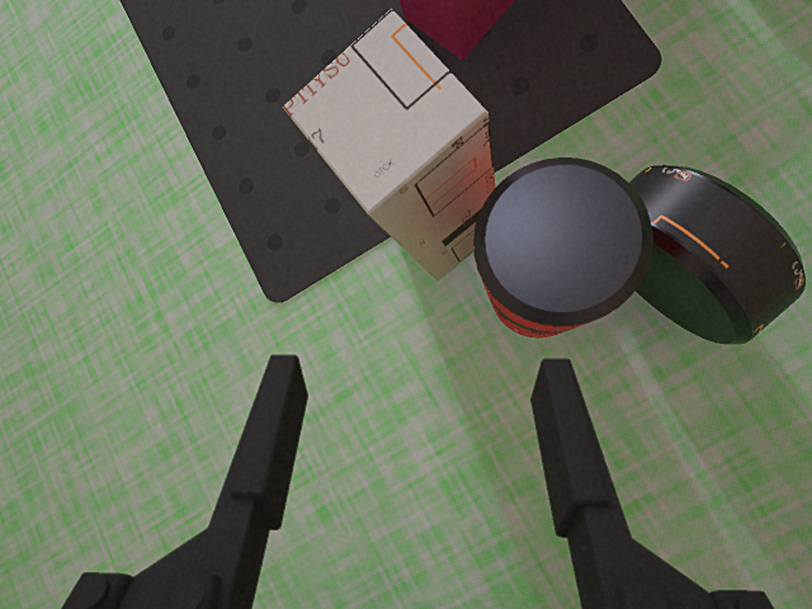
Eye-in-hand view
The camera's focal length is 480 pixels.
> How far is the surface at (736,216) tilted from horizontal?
about 3°
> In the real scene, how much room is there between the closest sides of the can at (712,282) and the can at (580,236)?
about 0.010 m
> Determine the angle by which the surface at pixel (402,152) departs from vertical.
about 90°
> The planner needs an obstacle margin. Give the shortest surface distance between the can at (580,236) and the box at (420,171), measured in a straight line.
about 0.014 m
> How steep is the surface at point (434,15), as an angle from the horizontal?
about 90°
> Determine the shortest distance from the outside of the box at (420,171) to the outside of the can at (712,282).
about 0.046 m
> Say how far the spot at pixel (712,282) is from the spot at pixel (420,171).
about 0.121 m
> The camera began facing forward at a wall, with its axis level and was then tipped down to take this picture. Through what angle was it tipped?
about 77°
